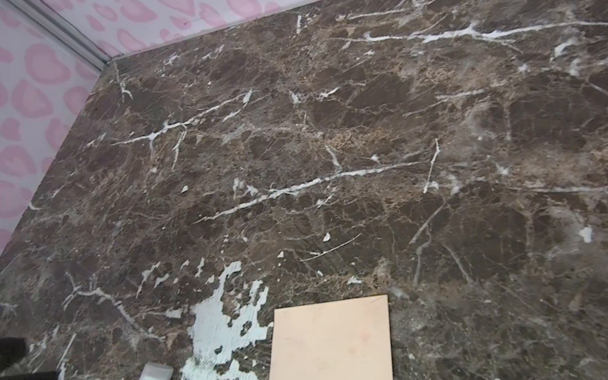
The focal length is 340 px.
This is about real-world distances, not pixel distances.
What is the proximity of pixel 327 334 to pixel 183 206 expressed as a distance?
0.260 meters

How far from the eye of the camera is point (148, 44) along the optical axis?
0.742m

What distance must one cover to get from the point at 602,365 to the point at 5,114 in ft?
3.056

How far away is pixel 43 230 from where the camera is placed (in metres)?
0.610

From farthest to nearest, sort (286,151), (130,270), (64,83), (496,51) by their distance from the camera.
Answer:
(64,83) > (130,270) > (286,151) > (496,51)

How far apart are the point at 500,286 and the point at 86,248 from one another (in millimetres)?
527

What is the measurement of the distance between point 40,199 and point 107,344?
35.0cm

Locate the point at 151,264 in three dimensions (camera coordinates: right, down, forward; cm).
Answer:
(-17.6, 8.4, 44.6)

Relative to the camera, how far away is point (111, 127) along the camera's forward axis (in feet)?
2.144

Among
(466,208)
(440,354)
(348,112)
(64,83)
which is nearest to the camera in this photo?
(440,354)

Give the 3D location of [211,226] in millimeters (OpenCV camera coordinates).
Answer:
(-103, 40, 420)

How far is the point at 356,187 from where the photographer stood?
0.336 metres

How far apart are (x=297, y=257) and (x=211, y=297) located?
0.105m

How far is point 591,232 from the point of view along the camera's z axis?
21.1 centimetres

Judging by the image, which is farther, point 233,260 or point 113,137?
point 113,137

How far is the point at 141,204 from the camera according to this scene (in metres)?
0.509

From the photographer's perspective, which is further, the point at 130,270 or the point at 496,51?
the point at 130,270

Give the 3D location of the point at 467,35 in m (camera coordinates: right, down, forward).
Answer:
(0.178, -0.157, 0.341)

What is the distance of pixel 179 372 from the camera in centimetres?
35.7

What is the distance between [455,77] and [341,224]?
0.607 ft

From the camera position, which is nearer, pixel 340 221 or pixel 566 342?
pixel 566 342

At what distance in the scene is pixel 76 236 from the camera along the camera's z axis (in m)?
0.555

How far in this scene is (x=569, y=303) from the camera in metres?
0.203
